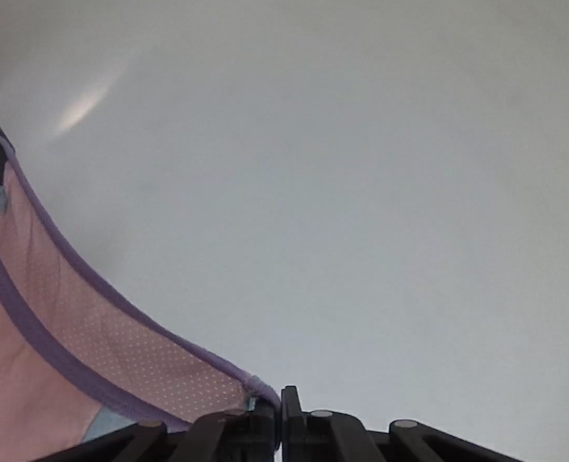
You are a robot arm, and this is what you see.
How far from the spot at pixel (512,54) is the spot at pixel (350,329) in cm? No need to be exact. Format: JSON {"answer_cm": 63}
Looking at this photo, is the spot at pixel (46,187) or the spot at pixel (285,7) farther from where the picture was taken? Format: JSON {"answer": "spot at pixel (285,7)"}
What's the distance from my viewpoint to the spot at pixel (479,289) in cm? No need to be exact. Format: JSON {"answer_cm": 50}
Who's closer to the camera, the spot at pixel (504,273) or the spot at pixel (512,54)? Format: JSON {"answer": "spot at pixel (504,273)"}
